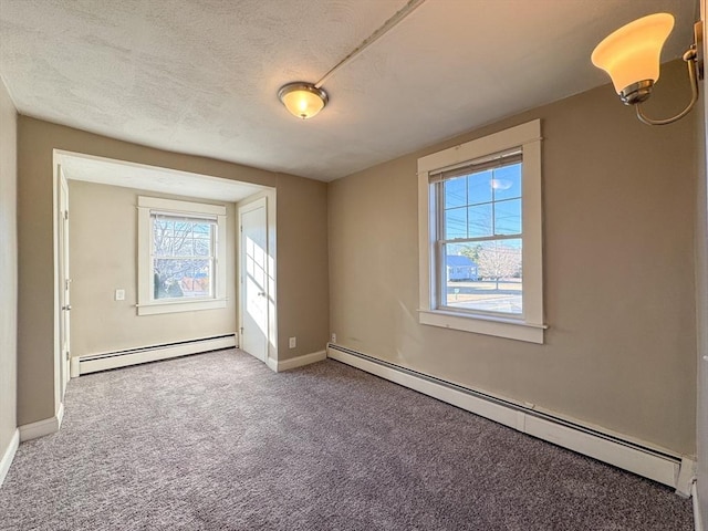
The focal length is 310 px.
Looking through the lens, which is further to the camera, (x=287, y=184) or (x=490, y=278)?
(x=287, y=184)

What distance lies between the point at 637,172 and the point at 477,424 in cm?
204

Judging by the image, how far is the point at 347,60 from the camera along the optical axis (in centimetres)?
172

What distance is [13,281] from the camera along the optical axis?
84.0 inches

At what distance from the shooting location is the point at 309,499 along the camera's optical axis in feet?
5.49

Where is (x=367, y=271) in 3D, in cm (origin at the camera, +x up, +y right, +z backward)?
(-7, 17, -367)

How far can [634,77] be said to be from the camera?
3.71ft

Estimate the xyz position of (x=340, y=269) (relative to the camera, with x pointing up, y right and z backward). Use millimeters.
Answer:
(-51, -183, -4059)

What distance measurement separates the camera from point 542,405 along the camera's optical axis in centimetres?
224

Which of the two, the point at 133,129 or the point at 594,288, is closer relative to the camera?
the point at 594,288

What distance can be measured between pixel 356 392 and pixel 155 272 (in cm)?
316

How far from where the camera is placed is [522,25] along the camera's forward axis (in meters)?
1.48

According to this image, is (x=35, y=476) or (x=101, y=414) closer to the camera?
(x=35, y=476)

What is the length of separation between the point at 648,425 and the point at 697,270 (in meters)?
0.95

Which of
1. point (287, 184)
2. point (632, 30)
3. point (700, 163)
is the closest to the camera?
point (632, 30)

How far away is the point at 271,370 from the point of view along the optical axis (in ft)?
12.3

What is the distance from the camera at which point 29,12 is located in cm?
136

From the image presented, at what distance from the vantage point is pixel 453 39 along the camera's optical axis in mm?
1569

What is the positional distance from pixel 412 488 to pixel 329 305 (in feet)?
8.72

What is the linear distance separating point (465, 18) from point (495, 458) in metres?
2.51

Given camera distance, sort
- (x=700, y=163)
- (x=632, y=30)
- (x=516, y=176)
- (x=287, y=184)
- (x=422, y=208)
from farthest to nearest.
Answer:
(x=287, y=184), (x=422, y=208), (x=516, y=176), (x=700, y=163), (x=632, y=30)

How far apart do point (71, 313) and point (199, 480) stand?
9.88 feet

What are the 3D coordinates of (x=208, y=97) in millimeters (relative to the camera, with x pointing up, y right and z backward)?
(1135, -985, -2076)
